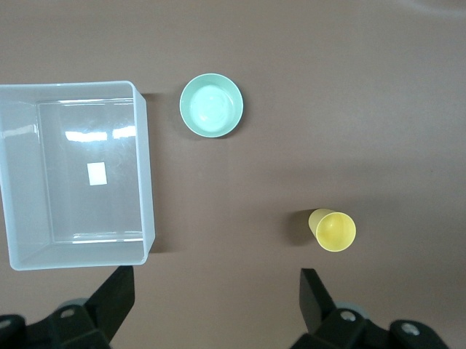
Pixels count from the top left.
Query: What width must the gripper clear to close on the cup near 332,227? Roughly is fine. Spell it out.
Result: Nine centimetres
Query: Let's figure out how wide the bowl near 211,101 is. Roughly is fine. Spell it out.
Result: Twelve centimetres
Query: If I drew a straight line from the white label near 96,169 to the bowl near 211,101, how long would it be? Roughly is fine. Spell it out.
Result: Twenty-eight centimetres
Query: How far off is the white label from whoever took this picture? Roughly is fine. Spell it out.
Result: Fifty-eight centimetres
